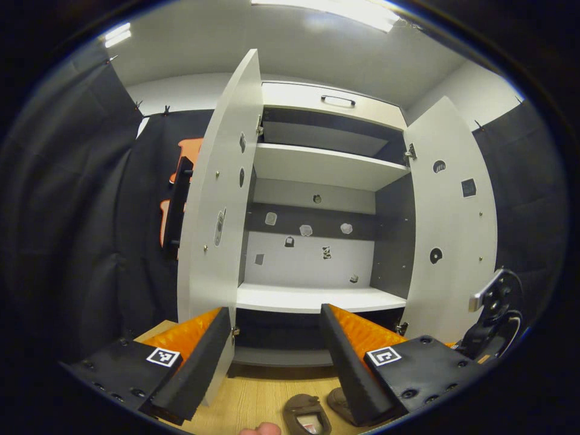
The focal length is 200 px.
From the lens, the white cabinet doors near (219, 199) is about 21.7 cm away.
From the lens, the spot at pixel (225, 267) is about 26.6 cm away.
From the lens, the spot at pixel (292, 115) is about 53.3 cm away.
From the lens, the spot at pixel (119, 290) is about 63.9 cm away.
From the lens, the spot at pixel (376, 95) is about 156.5 cm away.
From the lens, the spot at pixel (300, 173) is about 63.5 cm away.
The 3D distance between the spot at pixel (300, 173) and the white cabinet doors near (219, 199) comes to 45.8 cm.
